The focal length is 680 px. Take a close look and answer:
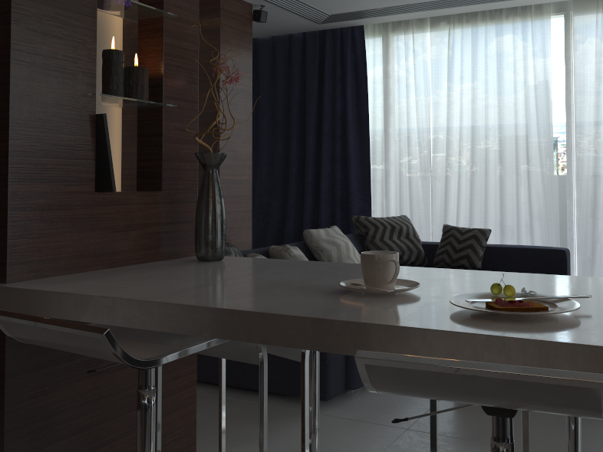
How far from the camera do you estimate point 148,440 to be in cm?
158

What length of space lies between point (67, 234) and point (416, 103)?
4883mm

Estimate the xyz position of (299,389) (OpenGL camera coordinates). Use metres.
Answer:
(-0.01, -0.74, -3.18)

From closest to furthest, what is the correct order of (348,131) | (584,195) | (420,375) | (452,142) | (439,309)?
(420,375), (439,309), (584,195), (452,142), (348,131)

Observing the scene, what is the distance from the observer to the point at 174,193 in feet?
7.26

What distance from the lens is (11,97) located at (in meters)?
1.68

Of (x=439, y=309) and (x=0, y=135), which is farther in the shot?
(x=0, y=135)

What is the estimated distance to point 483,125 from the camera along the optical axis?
6.01 m

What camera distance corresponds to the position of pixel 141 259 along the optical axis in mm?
2099

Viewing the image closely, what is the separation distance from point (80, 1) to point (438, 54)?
4.81 m

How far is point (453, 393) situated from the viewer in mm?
1045

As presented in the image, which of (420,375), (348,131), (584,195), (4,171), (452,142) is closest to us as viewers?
(420,375)

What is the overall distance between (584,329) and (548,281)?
56cm

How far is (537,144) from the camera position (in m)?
5.78

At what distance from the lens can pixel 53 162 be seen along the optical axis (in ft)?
5.90

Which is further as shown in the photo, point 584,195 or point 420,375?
point 584,195

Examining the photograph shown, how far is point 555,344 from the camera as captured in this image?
1.03 metres

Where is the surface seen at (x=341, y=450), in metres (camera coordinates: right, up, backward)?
(0.15, -0.84, -2.64)

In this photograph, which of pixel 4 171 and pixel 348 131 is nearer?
pixel 4 171

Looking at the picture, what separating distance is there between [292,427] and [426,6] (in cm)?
407

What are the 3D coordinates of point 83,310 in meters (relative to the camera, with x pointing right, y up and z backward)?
(-0.48, -0.18, -1.53)

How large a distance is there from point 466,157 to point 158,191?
448cm

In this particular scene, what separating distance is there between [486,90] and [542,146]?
2.33ft
